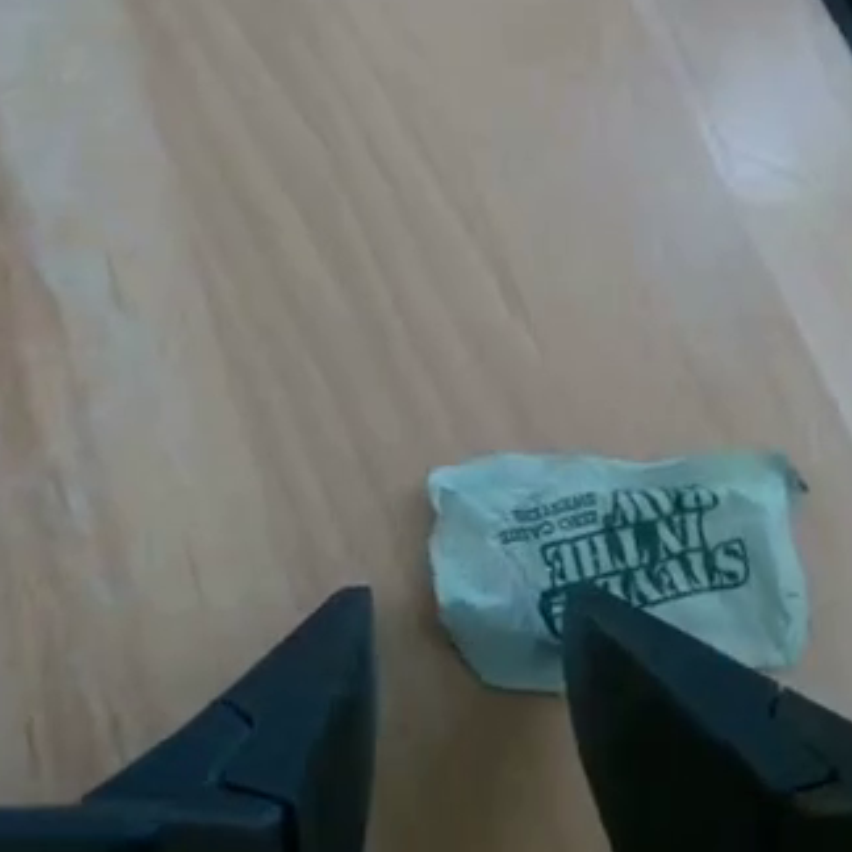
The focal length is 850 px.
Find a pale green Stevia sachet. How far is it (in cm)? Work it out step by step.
Position in the image: (619, 566)
Endpoints: (432, 573), (803, 573)
Size in pixels = 803 - 432 = 371 px
Physical size: about 4.9 cm
Depth = focal length * physical size / size in pixels = 850 * 4.9 / 371 = 11.2 cm
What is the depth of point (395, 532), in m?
0.116
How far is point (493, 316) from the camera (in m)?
0.130
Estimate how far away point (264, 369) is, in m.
0.120
